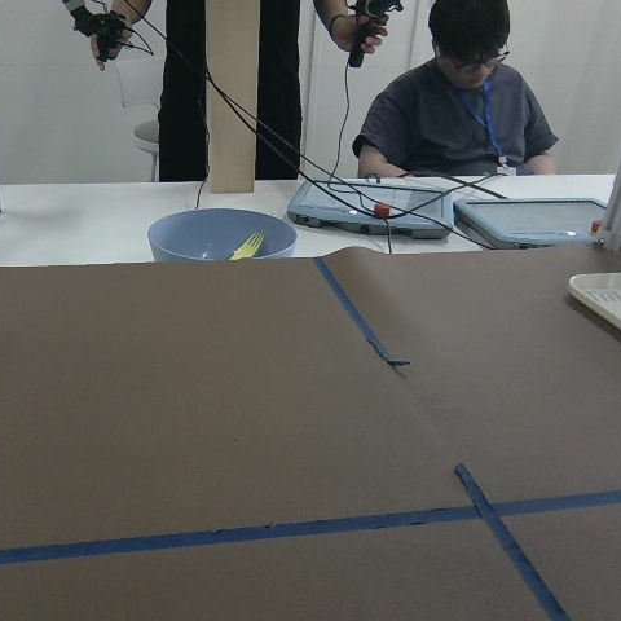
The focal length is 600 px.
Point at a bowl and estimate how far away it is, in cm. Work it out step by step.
Pixel: (201, 233)
Edges: (148, 234), (295, 234)
Size in pixels = 295 - 148 = 147 px
True size ~ 19.4 cm
Depth = focal length * true size / size in pixels = 600 * 19.4 / 147 = 79.2 cm
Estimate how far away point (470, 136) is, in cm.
163.1
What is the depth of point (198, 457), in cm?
40.2
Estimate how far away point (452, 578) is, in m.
0.323
